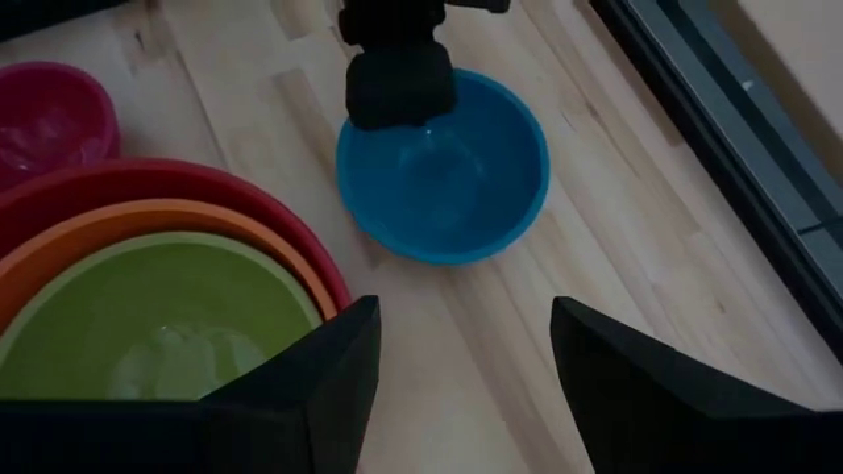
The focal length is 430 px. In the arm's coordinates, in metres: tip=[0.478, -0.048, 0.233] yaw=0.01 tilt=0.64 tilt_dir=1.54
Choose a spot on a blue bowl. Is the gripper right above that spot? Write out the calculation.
Blue bowl: at (441, 178)
Going straight down, the gripper lands at: (429, 346)
Gap right in the picture ~ 0.010 m
Gap up in the picture ~ 0.142 m
Picture right, in the arm's axes = (cos(yaw), sin(yaw)) = (cos(0.01), sin(0.01)) = (1.000, 0.010)
Picture up, in the arm's axes = (-sin(yaw), cos(yaw)) = (-0.010, 1.000)
Move = gap right * picture right + gap up * picture up = 0.010 * (1.000, 0.010) + 0.142 * (-0.010, 1.000) = (0.009, 0.142) m
New position = tip + move = (0.478, -0.048) + (0.009, 0.142) = (0.487, 0.094) m
Length of the move = sqrt(0.009**2 + 0.142**2) = 0.142 m
Lined up (within 0.02 m)? 0.142 >= 0.02, so no
